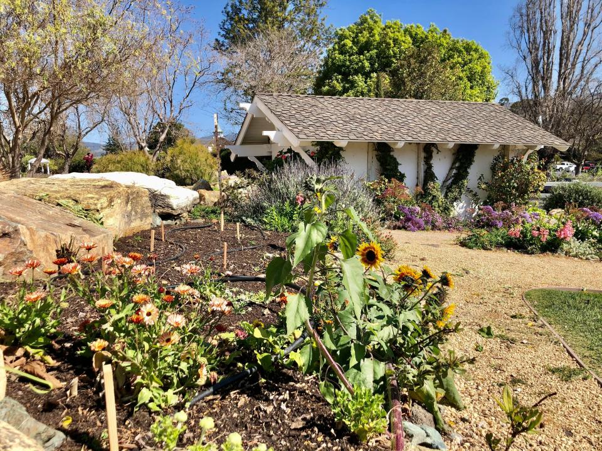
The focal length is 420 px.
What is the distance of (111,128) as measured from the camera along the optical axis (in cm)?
2686

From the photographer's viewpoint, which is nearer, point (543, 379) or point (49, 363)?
point (49, 363)

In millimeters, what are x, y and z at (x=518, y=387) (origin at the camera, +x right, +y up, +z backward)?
(1681, -1254, -3213)

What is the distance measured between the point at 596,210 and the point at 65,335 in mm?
12660

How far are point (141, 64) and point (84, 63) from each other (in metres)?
2.24

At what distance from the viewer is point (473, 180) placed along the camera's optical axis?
14.0 m

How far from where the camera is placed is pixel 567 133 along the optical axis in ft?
82.4

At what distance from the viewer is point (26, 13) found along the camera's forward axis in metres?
8.94

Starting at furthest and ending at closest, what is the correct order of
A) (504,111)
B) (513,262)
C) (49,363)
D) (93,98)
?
(504,111) → (93,98) → (513,262) → (49,363)

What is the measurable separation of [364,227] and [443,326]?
1.11 meters

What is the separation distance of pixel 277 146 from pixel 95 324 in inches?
522

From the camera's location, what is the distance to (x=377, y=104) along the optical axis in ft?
50.1

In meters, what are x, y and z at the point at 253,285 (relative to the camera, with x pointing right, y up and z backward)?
(-0.48, -0.61, -4.22)

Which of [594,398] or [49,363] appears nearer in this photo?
[49,363]

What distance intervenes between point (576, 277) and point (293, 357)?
5.99 m

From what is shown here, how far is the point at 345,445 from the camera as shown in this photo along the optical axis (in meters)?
2.02

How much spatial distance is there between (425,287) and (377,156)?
1074cm

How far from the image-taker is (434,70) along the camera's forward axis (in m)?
21.7

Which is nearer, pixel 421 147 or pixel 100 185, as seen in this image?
pixel 100 185

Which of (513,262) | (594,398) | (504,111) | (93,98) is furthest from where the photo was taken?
(504,111)

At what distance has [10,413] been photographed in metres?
1.63

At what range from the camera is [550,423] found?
9.13ft

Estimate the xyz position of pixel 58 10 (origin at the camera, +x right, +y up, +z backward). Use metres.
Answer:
(-5.39, 4.78, -9.24)
